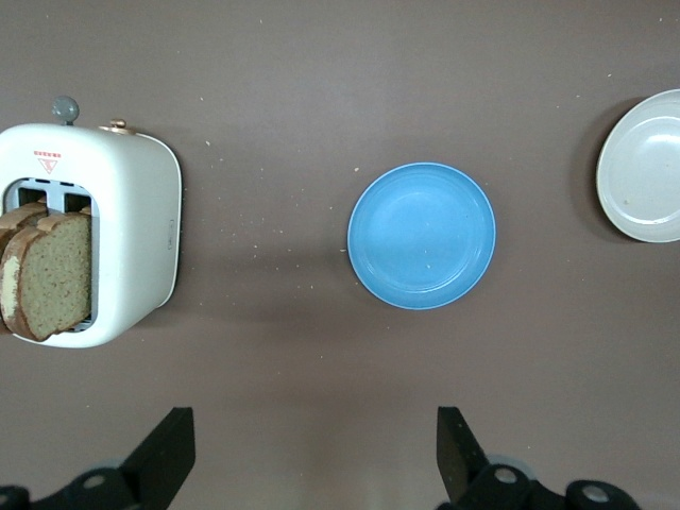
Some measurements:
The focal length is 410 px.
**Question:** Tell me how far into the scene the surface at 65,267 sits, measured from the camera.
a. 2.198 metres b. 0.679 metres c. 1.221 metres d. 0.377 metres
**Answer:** d

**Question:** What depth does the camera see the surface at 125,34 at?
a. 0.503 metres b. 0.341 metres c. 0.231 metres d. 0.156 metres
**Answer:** a

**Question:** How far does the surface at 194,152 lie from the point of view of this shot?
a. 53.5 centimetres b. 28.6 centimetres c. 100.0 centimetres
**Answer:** a

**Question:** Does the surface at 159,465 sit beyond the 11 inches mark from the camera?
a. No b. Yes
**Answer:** a

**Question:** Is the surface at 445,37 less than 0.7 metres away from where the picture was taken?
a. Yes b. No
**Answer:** a

